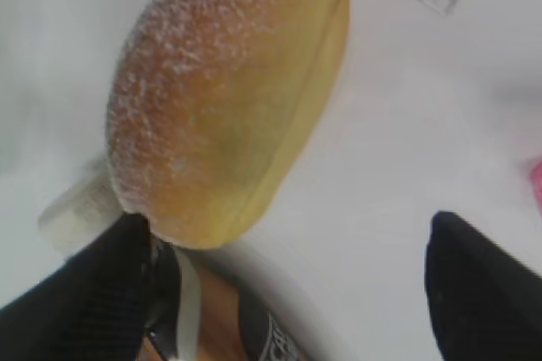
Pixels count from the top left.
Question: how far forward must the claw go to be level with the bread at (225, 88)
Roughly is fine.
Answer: 3cm

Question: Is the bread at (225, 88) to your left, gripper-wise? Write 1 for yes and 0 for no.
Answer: 1

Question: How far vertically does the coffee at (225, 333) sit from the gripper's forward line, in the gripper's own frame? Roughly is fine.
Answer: 9cm down

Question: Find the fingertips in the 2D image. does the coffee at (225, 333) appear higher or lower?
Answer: lower

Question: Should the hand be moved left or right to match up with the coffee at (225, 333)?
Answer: left

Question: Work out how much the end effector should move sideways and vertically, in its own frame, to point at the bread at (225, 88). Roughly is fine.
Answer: 2cm left; 3cm up

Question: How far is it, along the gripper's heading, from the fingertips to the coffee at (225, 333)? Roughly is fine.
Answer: 6cm

